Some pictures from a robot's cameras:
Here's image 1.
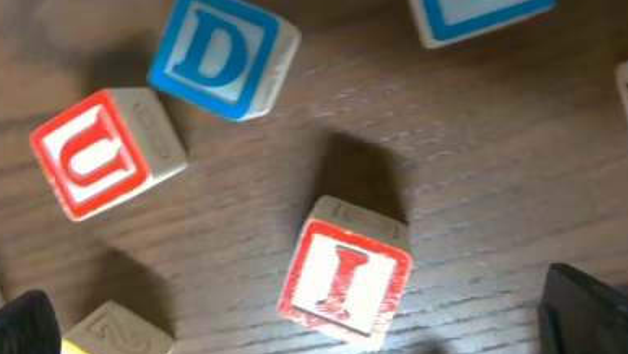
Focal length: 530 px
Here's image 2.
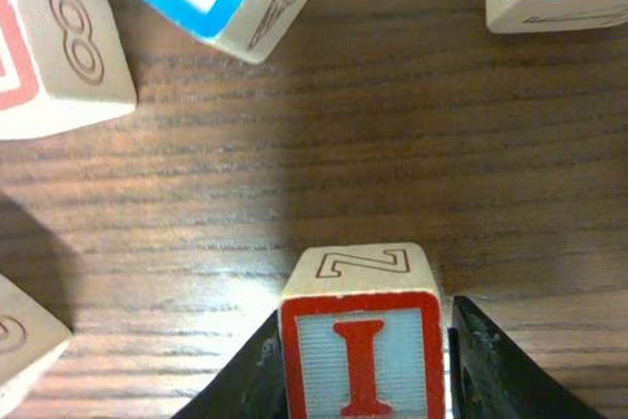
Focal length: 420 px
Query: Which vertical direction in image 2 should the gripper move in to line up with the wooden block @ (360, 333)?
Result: up
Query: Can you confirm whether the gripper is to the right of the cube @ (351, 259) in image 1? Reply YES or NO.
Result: NO
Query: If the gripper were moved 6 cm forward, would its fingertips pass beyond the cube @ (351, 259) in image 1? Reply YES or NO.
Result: YES
